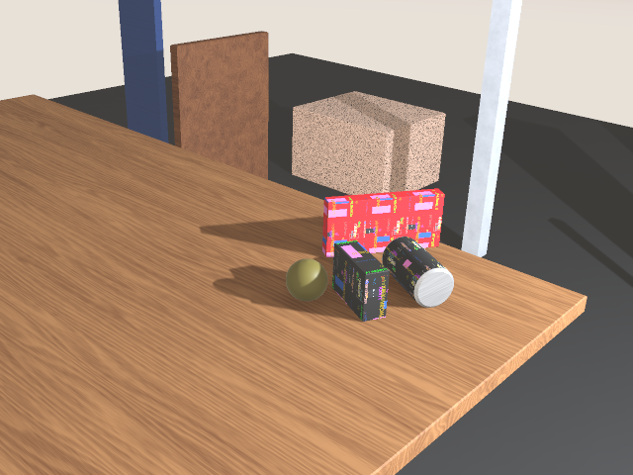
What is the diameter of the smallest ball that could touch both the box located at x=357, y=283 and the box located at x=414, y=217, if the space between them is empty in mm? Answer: 98 mm
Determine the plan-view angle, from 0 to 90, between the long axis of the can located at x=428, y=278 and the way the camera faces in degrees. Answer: 21 deg
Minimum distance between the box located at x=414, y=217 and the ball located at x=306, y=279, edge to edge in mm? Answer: 112 mm
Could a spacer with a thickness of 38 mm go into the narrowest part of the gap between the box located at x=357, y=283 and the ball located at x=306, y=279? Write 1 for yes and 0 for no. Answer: 0
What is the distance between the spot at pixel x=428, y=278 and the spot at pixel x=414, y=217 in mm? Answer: 207 mm
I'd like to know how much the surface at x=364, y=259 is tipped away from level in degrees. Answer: 0 deg
